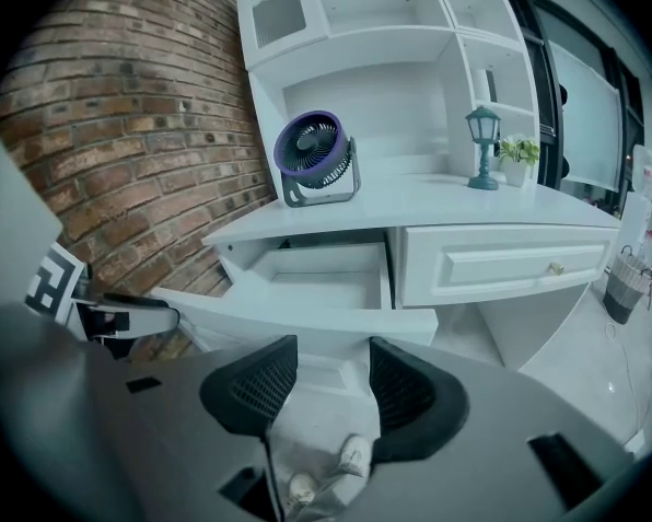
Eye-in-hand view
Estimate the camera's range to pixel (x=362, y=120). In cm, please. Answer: 61.0 cm from the camera.
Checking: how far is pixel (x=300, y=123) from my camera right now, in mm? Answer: 289 mm or so.
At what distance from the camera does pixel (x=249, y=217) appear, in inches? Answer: Maybe 15.5 in.
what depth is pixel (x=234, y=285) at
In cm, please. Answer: The camera is 36.1 cm from pixel (x=234, y=285).
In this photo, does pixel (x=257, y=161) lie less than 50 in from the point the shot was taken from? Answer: yes
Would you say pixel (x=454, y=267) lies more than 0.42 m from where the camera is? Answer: no
